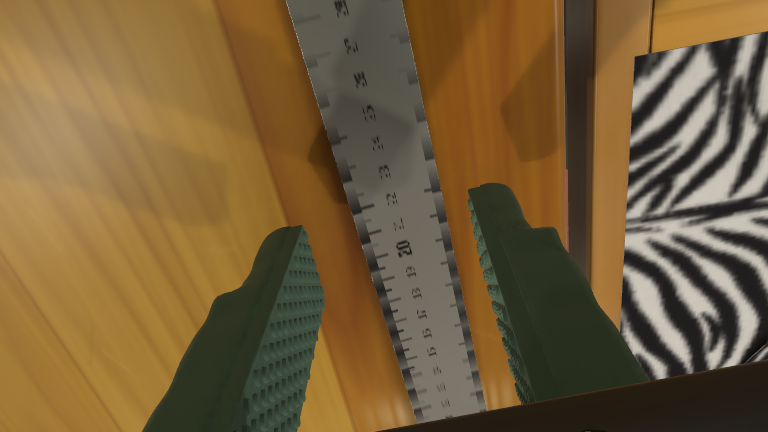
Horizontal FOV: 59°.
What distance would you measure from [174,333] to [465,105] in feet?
0.418

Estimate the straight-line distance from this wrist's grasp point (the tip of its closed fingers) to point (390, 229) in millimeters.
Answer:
25

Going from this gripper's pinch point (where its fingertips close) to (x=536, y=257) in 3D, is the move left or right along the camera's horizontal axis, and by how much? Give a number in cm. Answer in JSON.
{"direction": "right", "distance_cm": 2.7}

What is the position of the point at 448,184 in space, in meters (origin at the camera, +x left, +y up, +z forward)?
(-0.020, 0.010, 0.205)

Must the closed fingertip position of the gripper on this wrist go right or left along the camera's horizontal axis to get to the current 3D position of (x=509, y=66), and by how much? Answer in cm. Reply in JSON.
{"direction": "right", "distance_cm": 3.1}

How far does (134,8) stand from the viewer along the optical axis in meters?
0.167

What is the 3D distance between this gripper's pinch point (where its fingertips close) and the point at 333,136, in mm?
35

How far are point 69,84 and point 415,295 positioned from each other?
12.2 cm

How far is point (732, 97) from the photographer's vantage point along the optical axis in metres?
0.211

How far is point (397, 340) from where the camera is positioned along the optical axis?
0.784 feet

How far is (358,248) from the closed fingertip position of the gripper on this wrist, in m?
0.034

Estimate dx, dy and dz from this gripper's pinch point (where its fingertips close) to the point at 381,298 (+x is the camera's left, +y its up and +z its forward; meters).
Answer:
(0.004, -0.019, 0.041)

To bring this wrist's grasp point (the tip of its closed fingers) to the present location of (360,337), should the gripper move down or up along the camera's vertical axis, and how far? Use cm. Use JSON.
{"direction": "down", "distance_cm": 3.5}

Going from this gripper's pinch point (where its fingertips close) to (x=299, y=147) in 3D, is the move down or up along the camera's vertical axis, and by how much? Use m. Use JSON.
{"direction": "up", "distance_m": 0.028}

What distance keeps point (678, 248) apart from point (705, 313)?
0.040 metres

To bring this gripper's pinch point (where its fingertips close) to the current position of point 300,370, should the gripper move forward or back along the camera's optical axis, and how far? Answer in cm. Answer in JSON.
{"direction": "back", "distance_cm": 3.7}

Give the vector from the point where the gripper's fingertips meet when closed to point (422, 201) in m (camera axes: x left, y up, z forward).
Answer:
(-0.009, 0.013, 0.021)

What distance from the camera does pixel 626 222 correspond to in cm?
23.8

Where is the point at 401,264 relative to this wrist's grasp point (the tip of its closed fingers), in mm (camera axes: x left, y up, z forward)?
(-3, -7, 34)

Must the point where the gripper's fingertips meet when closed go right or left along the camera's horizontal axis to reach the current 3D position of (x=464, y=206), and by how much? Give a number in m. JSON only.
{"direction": "right", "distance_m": 0.022}
